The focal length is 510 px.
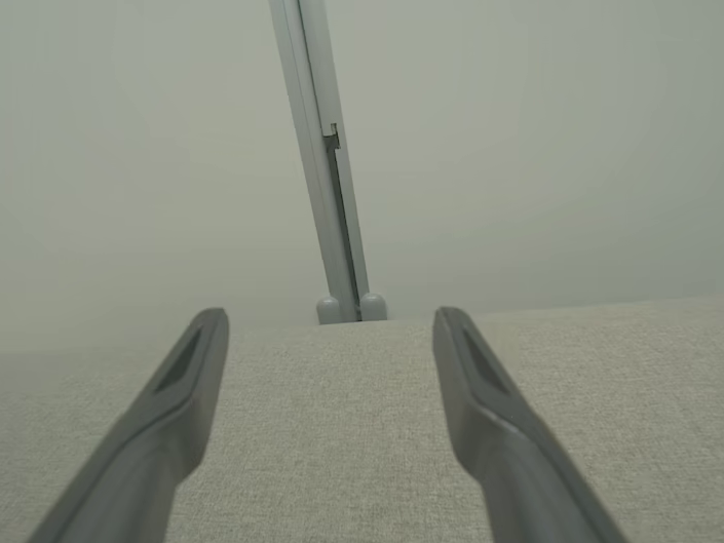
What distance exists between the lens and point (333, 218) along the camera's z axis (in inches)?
30.27

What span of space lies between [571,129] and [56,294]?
865mm

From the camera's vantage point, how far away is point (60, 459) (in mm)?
318

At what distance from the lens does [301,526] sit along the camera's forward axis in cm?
24.6

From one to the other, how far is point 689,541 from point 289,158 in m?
0.634

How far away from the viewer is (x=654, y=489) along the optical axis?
0.798 feet

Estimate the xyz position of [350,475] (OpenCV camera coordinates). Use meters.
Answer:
(-0.006, 0.111, 0.274)

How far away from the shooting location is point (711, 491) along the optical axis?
23.9 centimetres

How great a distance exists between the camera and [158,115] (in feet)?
2.363

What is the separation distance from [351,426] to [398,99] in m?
0.500

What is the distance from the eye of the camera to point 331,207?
2.500 feet

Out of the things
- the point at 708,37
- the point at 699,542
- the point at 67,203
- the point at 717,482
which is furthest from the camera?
the point at 67,203

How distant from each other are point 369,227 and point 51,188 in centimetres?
51.5

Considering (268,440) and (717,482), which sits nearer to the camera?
(717,482)

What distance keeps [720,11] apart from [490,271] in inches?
16.09

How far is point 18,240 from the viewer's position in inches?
32.47

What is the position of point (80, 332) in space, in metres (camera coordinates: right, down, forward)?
(-0.516, 0.111, 0.889)

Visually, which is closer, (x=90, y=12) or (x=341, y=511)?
(x=341, y=511)

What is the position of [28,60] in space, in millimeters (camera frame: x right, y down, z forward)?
(-489, -311, 702)

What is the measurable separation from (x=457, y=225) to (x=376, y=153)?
0.516 ft

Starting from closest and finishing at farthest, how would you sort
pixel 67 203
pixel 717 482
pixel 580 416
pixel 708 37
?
pixel 717 482, pixel 580 416, pixel 708 37, pixel 67 203

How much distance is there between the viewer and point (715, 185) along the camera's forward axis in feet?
2.236

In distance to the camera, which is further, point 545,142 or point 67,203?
point 67,203
